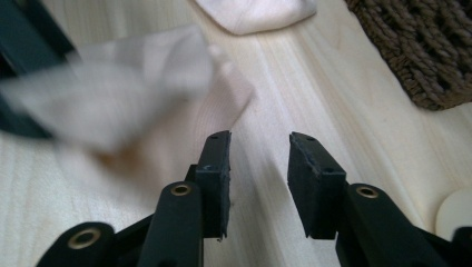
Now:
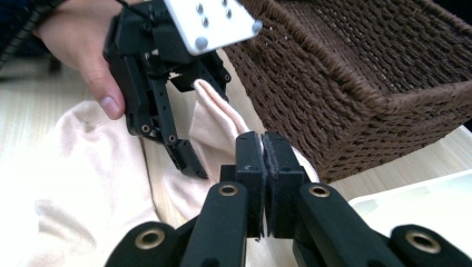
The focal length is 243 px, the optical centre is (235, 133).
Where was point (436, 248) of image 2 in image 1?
on the gripper
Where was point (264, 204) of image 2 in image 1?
on the gripper
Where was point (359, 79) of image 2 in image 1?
out of view
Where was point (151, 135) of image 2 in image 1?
moved
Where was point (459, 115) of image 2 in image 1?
out of view
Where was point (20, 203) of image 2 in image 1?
out of view
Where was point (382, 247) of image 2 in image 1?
on the gripper
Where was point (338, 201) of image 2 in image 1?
on the gripper
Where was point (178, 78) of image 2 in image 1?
moved
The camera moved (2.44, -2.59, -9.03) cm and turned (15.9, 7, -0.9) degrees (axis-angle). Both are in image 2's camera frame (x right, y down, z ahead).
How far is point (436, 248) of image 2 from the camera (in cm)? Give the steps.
Same point in image 1: it moves with the camera, so can't triangulate
Depth ≈ 5.2 cm
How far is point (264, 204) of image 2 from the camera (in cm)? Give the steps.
Same point in image 1: it moves with the camera, so can't triangulate
Depth ≈ 7.9 cm
